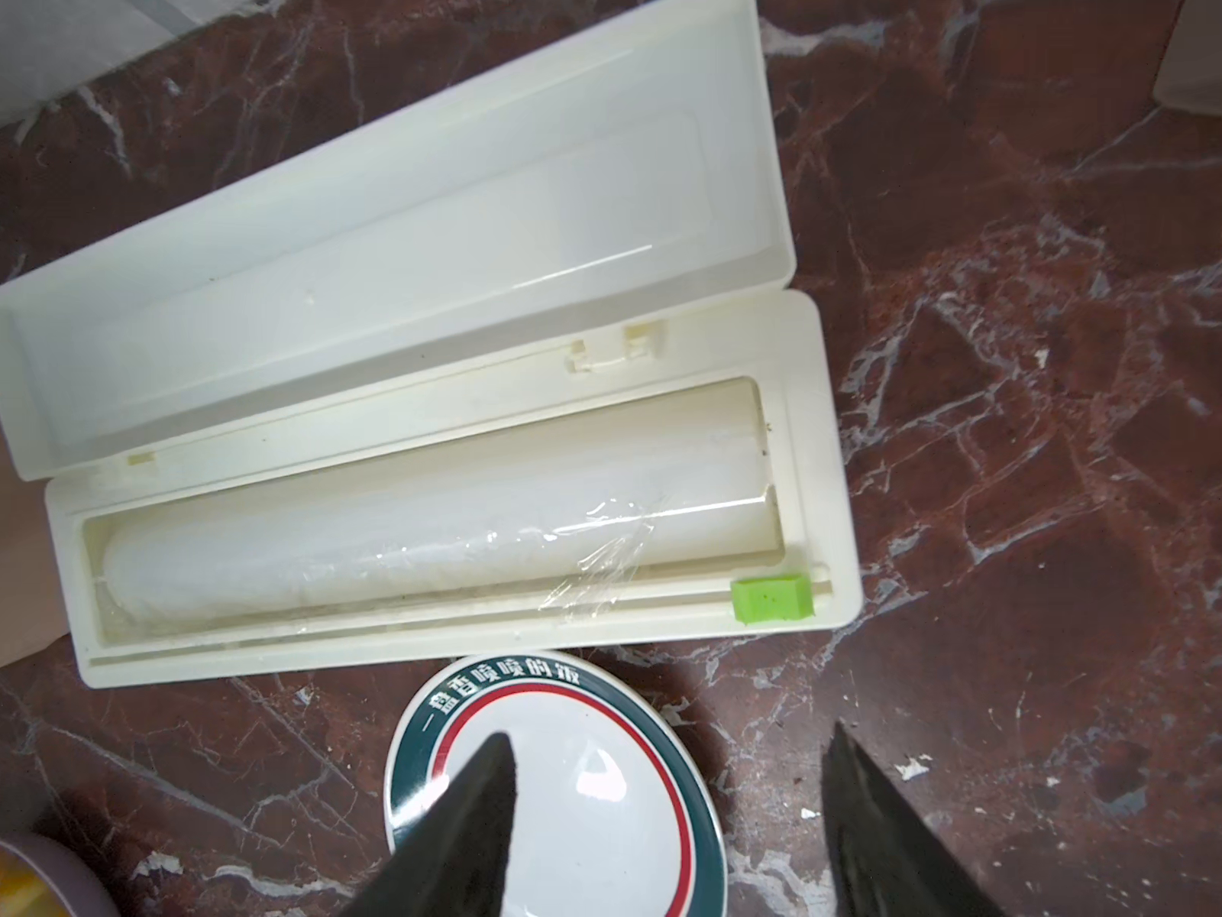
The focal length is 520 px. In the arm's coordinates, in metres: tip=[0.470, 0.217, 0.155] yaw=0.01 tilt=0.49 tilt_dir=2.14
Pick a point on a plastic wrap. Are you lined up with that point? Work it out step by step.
Plastic wrap: at (608, 547)
Where the gripper would land: (725, 628)
Gap right in the image ≈ -0.039 m
Gap up in the image ≈ 0.020 m
Image right, in the arm's axes = (cos(yaw), sin(yaw)) = (cos(0.01), sin(0.01)) = (1.000, 0.010)
Image up, in the arm's axes = (-sin(yaw), cos(yaw)) = (-0.010, 1.000)
Move = gap right × image right + gap up × image up = -0.039 × (1.000, 0.010) + 0.020 × (-0.010, 1.000) = (-0.039, 0.020) m
Goal = tip + move = (0.470, 0.217) + (-0.039, 0.020) = (0.431, 0.237) m
Distance to move = √((-0.039)² + 0.020²) = 0.044 m
Lined up (within 0.02 m)? 0.044 ≥ 0.02, so no
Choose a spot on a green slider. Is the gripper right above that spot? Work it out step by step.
Green slider: at (771, 597)
Where the gripper would land: (725, 628)
Gap right in the image ≈ 0.014 m
Gap up in the image ≈ 0.013 m
Image right, in the arm's axes = (cos(yaw), sin(yaw)) = (cos(0.01), sin(0.01)) = (1.000, 0.010)
Image up, in the arm's axes = (-sin(yaw), cos(yaw)) = (-0.010, 1.000)
Move = gap right × image right + gap up × image up = 0.014 × (1.000, 0.010) + 0.013 × (-0.010, 1.000) = (0.014, 0.013) m
Goal = tip + move = (0.470, 0.217) + (0.014, 0.013) = (0.484, 0.230) m
Distance to move = √(0.014² + 0.013²) = 0.019 m
Lined up (within 0.02 m)? 0.019 < 0.02, so yes
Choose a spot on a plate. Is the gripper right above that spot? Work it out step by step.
Plate: at (599, 826)
Where the gripper would land: (725, 628)
Gap right in the image ≈ -0.073 m
Gap up in the image ≈ -0.128 m
Image right, in the arm's axes = (cos(yaw), sin(yaw)) = (cos(0.01), sin(0.01)) = (1.000, 0.010)
Image up, in the arm's axes = (-sin(yaw), cos(yaw)) = (-0.010, 1.000)
Move = gap right × image right + gap up × image up = -0.073 × (1.000, 0.010) + (-0.128) × (-0.010, 1.000) = (-0.072, -0.129) m
Goal = tip + move = (0.470, 0.217) + (-0.072, -0.129) = (0.398, 0.088) m
Distance to move = √((-0.072)² + (-0.129)²) = 0.148 m
Lined up (within 0.02 m)? 0.148 ≥ 0.02, so no
